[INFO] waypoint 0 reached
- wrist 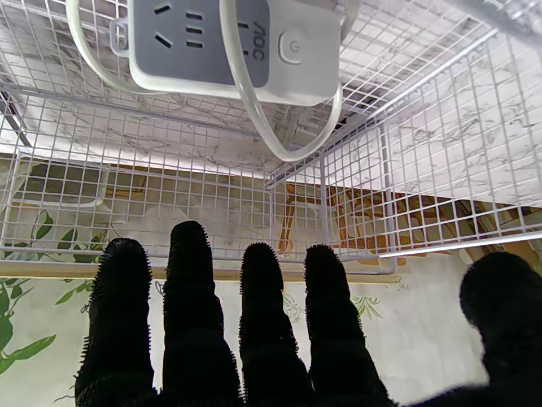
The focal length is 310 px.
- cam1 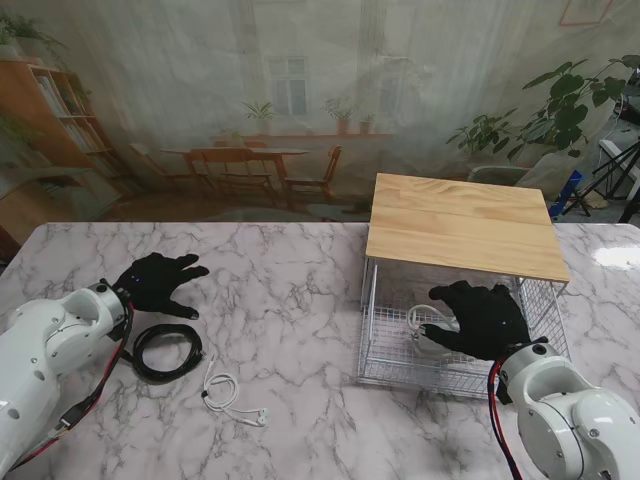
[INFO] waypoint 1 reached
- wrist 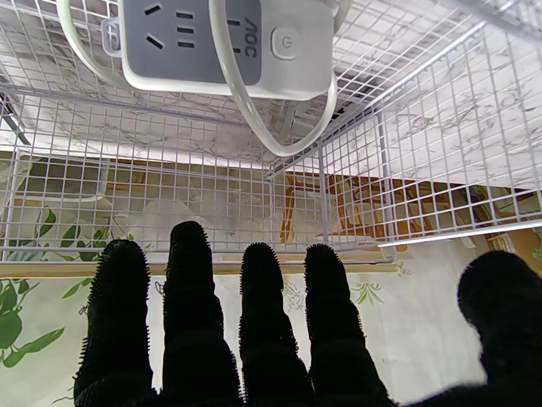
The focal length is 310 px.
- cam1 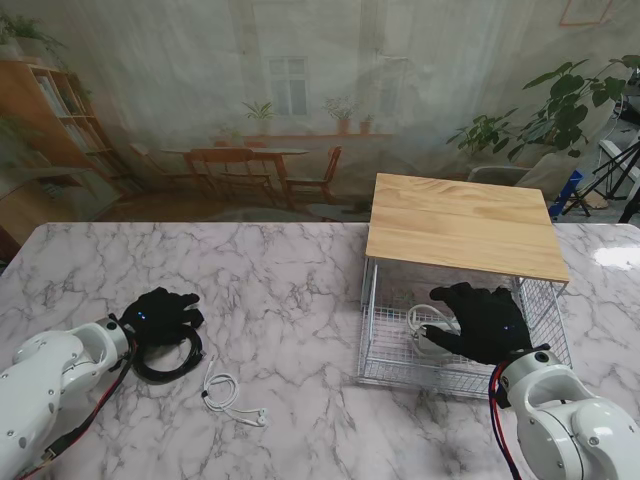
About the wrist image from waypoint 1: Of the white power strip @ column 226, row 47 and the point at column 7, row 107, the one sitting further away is the point at column 7, row 107.
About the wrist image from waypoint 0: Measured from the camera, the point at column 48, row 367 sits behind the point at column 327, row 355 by eighteen inches.
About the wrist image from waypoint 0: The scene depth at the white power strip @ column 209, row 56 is six inches.
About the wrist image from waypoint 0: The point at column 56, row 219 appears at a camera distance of twenty-five inches.
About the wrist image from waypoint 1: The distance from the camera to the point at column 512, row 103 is fourteen inches.
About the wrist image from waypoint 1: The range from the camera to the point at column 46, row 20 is nine inches.
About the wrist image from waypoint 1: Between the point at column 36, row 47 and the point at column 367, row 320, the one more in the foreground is the point at column 36, row 47.
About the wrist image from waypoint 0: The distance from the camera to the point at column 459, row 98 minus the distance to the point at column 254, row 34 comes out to six inches.
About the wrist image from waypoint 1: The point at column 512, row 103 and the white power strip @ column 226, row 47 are fifteen inches apart.
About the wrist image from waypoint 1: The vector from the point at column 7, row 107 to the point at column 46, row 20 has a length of seven inches.
